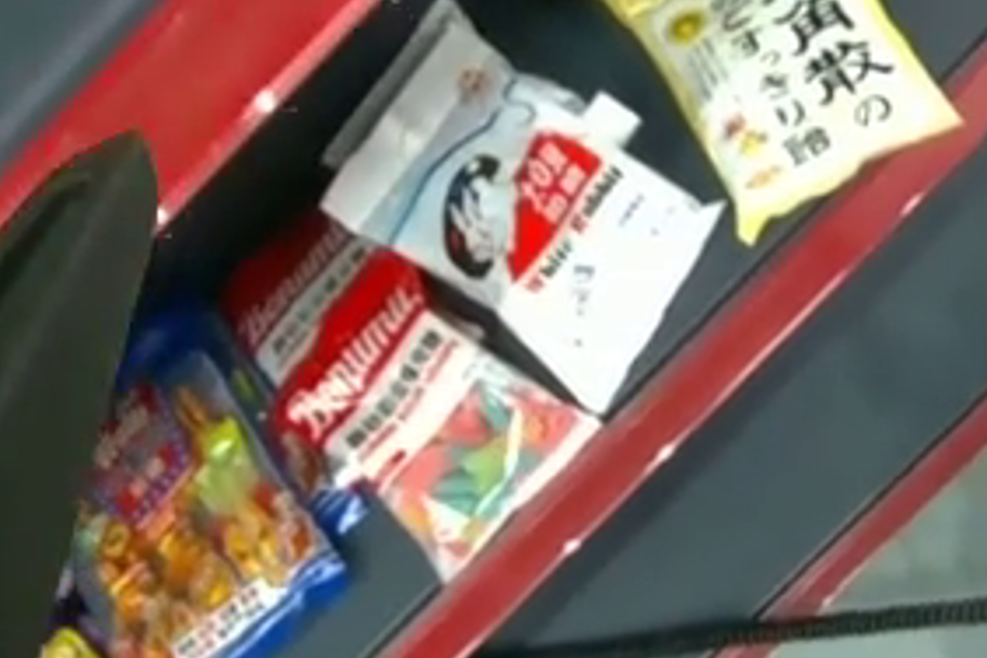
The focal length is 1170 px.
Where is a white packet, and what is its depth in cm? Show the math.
Location: (488, 180)
Opposite edges: (385, 108), (662, 311)
Size in pixels = √((662 − 385)² + (311 − 108)²) = 343 px
Actual size ≈ 21.0 cm
Depth = focal length × actual size ÷ size in pixels = 1170 × 21.0 ÷ 343 = 71.6 cm
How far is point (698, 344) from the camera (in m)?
0.64
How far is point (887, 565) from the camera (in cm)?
101.3
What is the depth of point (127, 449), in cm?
74.3
